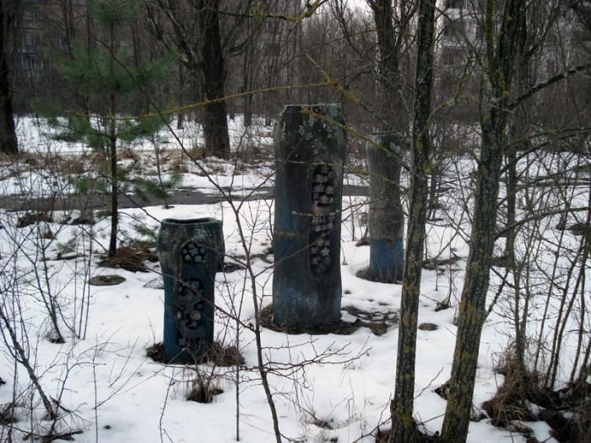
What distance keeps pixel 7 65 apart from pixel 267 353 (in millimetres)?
10973

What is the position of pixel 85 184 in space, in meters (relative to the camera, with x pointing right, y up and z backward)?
(-2.17, 0.38, -5.61)

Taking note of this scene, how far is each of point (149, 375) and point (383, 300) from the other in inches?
97.2

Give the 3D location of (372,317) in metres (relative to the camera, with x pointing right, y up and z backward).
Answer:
(0.67, -0.83, -4.69)

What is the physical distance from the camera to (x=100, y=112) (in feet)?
28.3

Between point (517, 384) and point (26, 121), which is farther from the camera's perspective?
point (26, 121)

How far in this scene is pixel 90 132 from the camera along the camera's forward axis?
223 inches

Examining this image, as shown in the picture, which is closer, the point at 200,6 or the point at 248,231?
the point at 248,231

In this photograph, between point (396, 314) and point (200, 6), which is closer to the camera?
point (396, 314)

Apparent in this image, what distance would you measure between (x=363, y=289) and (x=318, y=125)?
77.9 inches

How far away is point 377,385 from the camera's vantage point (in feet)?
10.9

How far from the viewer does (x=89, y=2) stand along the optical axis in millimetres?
5785

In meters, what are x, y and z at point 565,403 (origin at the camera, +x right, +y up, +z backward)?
(1.46, -0.98, -2.93)

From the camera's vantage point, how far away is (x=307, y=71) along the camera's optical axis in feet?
30.9

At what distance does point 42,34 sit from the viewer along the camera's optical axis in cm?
2564

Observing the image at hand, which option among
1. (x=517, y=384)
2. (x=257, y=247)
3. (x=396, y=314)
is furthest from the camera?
(x=257, y=247)

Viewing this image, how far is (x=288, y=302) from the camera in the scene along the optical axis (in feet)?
14.3

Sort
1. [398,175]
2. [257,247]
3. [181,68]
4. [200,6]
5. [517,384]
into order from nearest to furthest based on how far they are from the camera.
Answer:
[517,384] → [398,175] → [257,247] → [200,6] → [181,68]

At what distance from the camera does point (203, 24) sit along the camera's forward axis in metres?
13.1

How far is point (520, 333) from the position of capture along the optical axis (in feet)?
9.64

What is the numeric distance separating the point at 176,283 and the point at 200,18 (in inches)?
428

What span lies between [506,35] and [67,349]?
3319mm

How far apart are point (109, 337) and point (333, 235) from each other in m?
1.87
